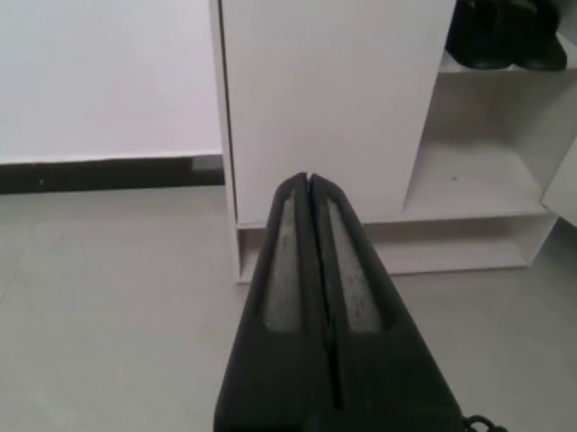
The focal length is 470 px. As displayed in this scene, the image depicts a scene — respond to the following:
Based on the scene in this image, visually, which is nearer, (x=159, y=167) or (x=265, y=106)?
(x=265, y=106)

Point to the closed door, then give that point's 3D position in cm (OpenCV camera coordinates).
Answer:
[329,77], at (4.8, -16.6, 55.6)

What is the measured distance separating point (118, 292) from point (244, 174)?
339 mm

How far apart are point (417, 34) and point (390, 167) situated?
19.0cm

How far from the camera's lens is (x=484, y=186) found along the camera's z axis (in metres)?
0.792

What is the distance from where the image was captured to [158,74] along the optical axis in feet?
2.708

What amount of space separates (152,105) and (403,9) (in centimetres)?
52.2

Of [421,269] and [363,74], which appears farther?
[421,269]

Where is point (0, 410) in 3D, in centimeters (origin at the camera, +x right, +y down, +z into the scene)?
(-41.3, 27.8, 64.6)

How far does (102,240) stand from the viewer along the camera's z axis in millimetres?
873

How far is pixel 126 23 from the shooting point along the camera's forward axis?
29.95 inches

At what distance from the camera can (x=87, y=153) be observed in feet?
2.995

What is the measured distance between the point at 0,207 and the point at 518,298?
100.6 centimetres

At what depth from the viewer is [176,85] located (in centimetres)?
84.3

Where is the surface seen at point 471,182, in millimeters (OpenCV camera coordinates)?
(309, -58, 799)

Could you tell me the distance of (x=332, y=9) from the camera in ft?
1.646

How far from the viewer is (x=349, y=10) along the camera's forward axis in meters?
0.505

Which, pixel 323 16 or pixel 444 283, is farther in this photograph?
pixel 444 283
